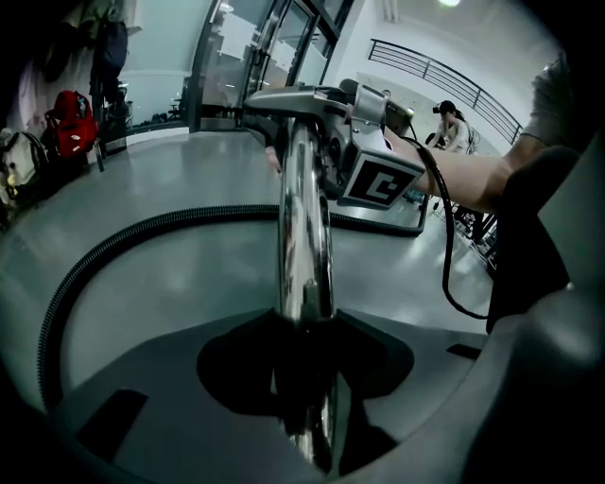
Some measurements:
### Less than 40 cm between the lens and the spot at pixel (256, 268)?
[A] No
[B] Yes
[B]

### Which is nearest the camera out of the spot at pixel (260, 264) and the spot at pixel (227, 294)?
[A] the spot at pixel (260, 264)
[B] the spot at pixel (227, 294)
[B]

### distance from camera to the spot at pixel (234, 257)?
[A] 25.3 cm
[B] 12.8 cm
[A]

### Checking: how far is the spot at pixel (222, 174) from my camera right now?
[A] 13.0 cm
[B] 50.4 cm
[C] 6.6 cm
[D] 25.6 cm
[B]

### Measured from the camera, is the spot at pixel (201, 244) farther than the spot at pixel (226, 133)?
[A] Yes
[B] No
[B]

### How far is the spot at pixel (260, 264) away from the spot at pixel (256, 268)? (Unit: cm)
1.3 cm

